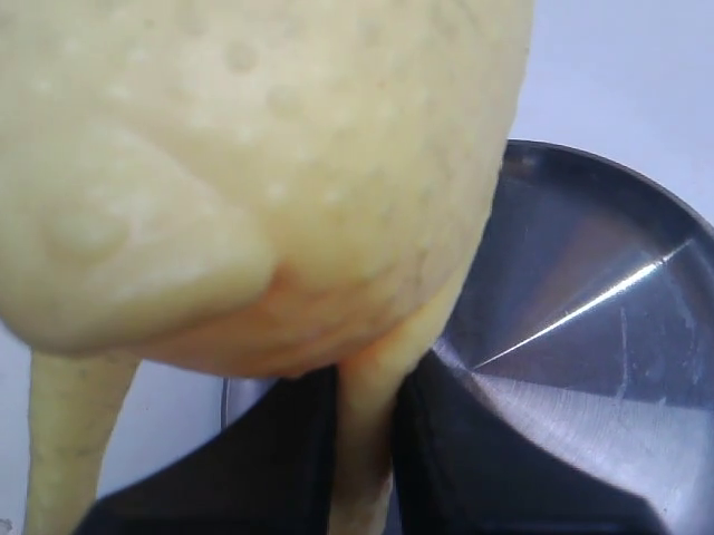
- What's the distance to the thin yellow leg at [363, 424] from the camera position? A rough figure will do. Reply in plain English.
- The estimated depth of the thin yellow leg at [363, 424] from the camera is 0.10 m.
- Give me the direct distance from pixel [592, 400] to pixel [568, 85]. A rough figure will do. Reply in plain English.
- From pixel [592, 400] to pixel [568, 85] it is 0.19 m.
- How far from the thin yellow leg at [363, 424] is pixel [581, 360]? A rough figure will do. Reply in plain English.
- The Euclidean distance from pixel [581, 360] to the thin yellow leg at [363, 424] measures 0.20 m.
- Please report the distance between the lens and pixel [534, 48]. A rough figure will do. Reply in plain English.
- The range from the camera to pixel [534, 48] is 0.36 m.
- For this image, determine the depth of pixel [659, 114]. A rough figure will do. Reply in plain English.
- The camera depth at pixel [659, 114] is 0.31 m.
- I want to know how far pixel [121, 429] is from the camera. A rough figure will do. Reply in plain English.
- Pixel [121, 429] lies at roughly 0.33 m from the camera.
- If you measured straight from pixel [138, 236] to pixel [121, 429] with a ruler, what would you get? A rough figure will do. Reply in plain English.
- The distance from pixel [138, 236] to pixel [121, 429] is 0.32 m.
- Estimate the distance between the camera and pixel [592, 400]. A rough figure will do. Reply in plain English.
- From the lens, pixel [592, 400] is about 0.25 m away.
